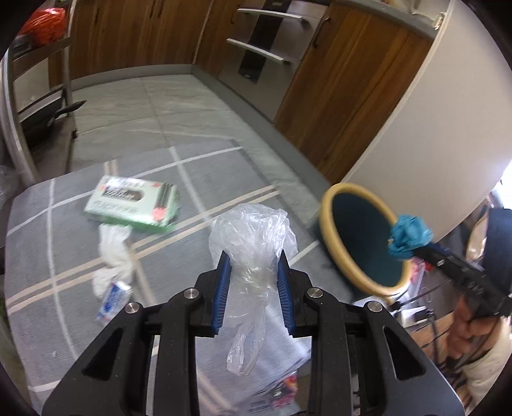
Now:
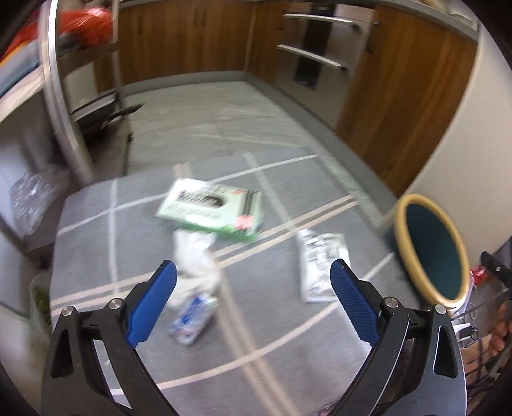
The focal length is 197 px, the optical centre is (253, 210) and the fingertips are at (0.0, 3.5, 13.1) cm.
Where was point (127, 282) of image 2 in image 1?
[62, 276]
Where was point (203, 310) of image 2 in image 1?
[120, 297]
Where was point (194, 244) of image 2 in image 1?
[114, 237]
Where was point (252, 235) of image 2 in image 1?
[167, 226]
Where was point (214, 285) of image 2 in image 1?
[131, 274]
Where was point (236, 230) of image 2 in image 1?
[151, 222]
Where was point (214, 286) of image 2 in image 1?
[131, 275]
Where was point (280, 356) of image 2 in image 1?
[198, 343]
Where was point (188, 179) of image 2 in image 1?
[114, 175]
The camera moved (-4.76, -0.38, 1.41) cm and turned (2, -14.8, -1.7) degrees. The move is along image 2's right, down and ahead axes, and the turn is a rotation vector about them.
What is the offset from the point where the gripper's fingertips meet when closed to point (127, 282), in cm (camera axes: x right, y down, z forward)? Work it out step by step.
Same point in image 1: (62, 276)
Lens distortion: too large to triangulate
Estimated depth ≈ 18.6 cm
Right of the camera ≈ -14.9 cm
Down from the camera ≈ 8.6 cm
Offset = (right, down, depth) − fingertips = (-14.9, 8.6, 18.6) − (0.0, 3.5, 13.1) = (-14.9, 5.1, 5.5) cm
Would closing now pinch that exact spot? no
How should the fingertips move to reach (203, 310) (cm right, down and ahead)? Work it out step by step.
Same point in image 1: (120, 297)
Lens distortion: too large to triangulate
Estimated depth ≈ 16.7 cm
Right of the camera ≈ -4.8 cm
Down from the camera ≈ 9.6 cm
Offset = (right, down, depth) − fingertips = (-4.8, 9.6, 16.7) − (0.0, 3.5, 13.1) = (-4.8, 6.1, 3.6) cm
Would closing now pinch that exact spot? no
